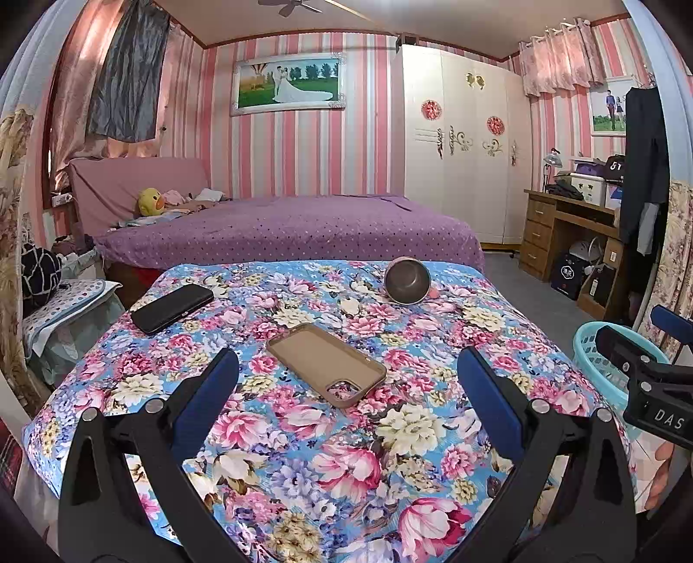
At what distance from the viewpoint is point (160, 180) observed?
6.061 feet

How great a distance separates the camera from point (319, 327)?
0.365m

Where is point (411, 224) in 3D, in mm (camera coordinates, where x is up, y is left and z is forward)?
(229, -293, 1172)

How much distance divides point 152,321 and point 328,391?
30.2cm

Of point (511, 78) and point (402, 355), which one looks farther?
point (511, 78)

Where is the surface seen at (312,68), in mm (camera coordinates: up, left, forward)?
(2394, 390, 2401)

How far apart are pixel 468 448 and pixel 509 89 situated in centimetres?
337.6

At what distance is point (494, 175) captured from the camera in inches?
93.46

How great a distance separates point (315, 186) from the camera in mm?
2945

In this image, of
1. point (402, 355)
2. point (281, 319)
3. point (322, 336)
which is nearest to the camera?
point (402, 355)

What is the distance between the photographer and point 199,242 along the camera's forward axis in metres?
1.080

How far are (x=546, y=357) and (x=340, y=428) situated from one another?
0.288 metres

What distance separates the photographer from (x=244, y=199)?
2.540 meters

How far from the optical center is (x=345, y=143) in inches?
109.68

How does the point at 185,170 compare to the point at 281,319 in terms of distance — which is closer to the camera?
the point at 281,319

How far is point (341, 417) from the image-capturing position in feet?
0.749

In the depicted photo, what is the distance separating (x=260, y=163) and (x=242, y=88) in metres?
1.022
